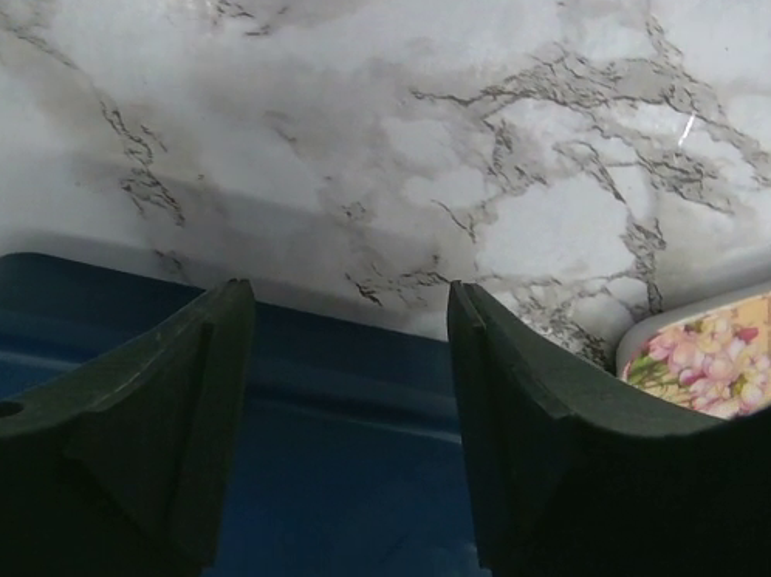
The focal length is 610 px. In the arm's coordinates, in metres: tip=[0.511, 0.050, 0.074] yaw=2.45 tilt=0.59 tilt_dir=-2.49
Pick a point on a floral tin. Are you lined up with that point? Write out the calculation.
Floral tin: at (759, 342)
Spot straight below the gripper: (331, 230)
Error right in the image ≈ 0.167 m
Error up in the image ≈ -0.054 m
Image right, in the arm's axes = (cos(yaw), sin(yaw)) = (cos(2.45), sin(2.45)) = (-0.770, 0.638)
Image up, in the arm's axes = (-sin(yaw), cos(yaw)) = (-0.638, -0.770)
Move = error right * image right + error up * image up = 0.167 * (-0.770, 0.638) + (-0.054) * (-0.638, -0.770) = (-0.094, 0.148) m
Goal = tip + move = (0.511, 0.050) + (-0.094, 0.148) = (0.417, 0.198) m
Distance to move = sqrt((-0.094)^2 + 0.148^2) = 0.175 m
Lined up (within 0.02 m)? 0.175 >= 0.02, so no
